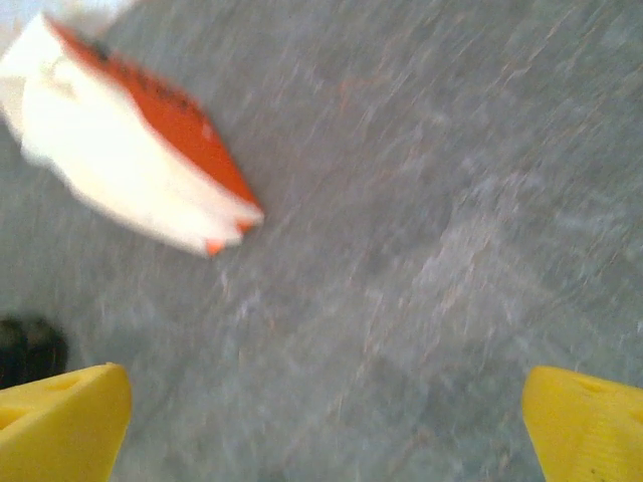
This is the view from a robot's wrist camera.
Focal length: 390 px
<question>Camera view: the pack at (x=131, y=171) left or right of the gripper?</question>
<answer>left</answer>
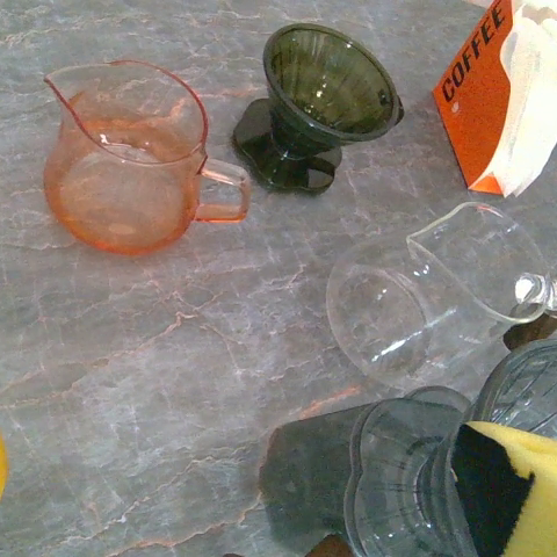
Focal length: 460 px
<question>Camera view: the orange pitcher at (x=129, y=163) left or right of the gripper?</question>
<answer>left</answer>
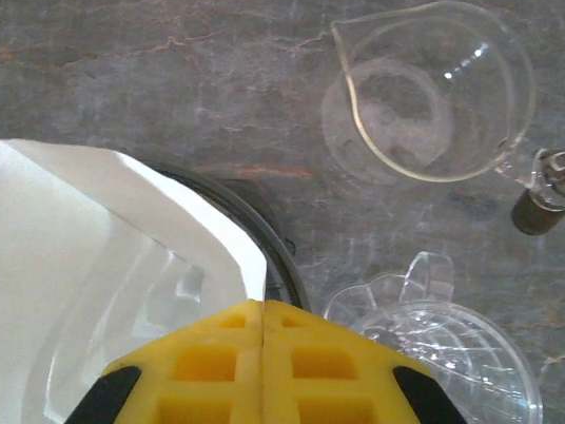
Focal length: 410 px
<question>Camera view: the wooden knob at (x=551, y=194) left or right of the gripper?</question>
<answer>right</answer>
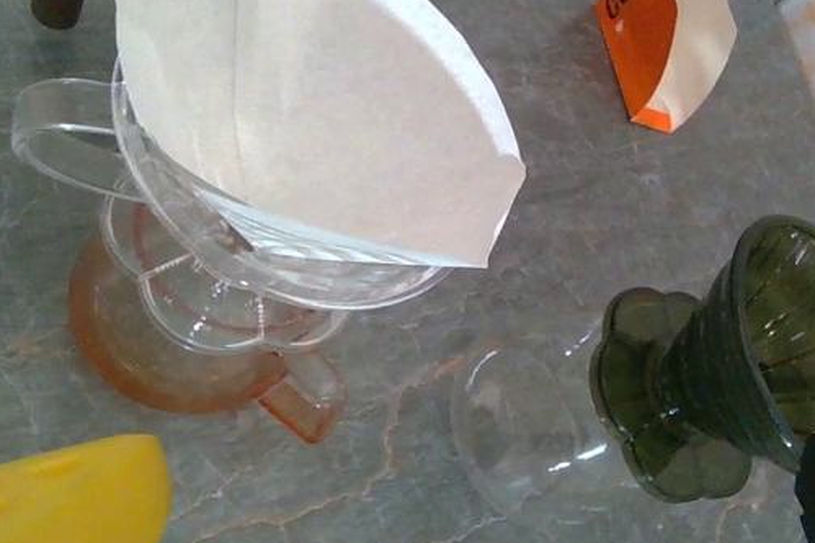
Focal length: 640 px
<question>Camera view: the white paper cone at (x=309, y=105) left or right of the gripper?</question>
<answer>left</answer>
